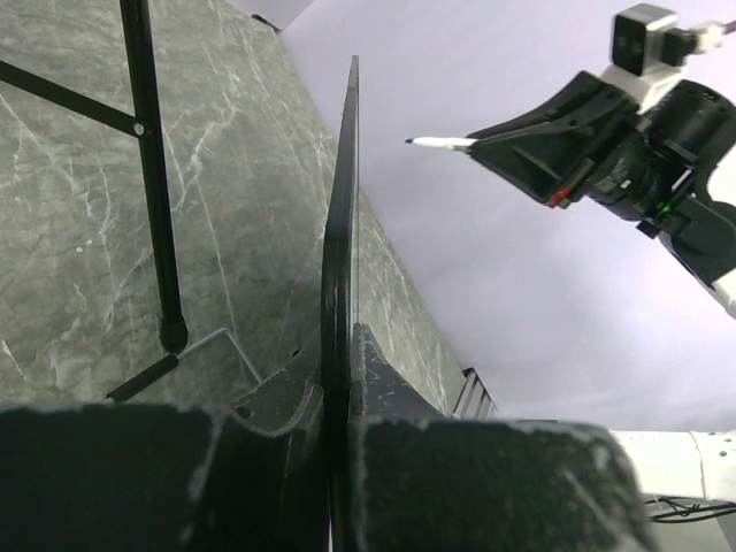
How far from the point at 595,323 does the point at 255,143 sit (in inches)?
23.02

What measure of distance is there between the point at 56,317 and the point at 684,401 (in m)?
0.828

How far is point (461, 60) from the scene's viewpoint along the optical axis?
0.711 metres

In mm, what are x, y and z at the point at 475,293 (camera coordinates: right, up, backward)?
(190, -26, -785)

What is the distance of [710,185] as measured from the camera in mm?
377

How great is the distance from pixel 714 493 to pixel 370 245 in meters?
0.502

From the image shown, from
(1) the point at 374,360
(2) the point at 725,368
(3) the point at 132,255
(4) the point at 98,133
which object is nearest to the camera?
(1) the point at 374,360

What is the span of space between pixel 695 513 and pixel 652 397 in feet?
0.560

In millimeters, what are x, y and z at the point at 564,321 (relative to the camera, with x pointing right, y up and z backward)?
(326, -70, -740)

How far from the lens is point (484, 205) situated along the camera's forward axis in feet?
2.450

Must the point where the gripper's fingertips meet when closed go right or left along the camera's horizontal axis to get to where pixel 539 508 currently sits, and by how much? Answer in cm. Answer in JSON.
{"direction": "right", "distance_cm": 1.8}

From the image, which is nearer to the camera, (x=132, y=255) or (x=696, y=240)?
(x=132, y=255)

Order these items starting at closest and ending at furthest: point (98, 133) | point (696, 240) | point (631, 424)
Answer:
point (98, 133) → point (696, 240) → point (631, 424)

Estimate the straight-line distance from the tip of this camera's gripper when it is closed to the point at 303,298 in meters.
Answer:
0.354

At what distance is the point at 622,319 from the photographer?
70.5 centimetres

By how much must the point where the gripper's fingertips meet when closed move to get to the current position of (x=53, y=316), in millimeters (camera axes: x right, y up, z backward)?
(-187, -6, -126)

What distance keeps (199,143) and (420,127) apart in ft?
1.339

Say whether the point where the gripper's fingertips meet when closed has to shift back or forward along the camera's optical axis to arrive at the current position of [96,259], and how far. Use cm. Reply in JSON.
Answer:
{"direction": "forward", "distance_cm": 16.6}

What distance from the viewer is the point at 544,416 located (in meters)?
0.791

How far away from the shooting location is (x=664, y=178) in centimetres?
40.0

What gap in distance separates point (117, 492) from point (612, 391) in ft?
2.759

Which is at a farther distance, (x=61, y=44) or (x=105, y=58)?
(x=105, y=58)

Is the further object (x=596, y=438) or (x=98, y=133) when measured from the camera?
(x=98, y=133)

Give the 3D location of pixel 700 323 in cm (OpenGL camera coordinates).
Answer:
(50.0, -6.7, -66.5)

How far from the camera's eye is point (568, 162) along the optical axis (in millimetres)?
364

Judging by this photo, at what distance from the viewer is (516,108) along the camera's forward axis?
2.283ft

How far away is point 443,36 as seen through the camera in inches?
28.04
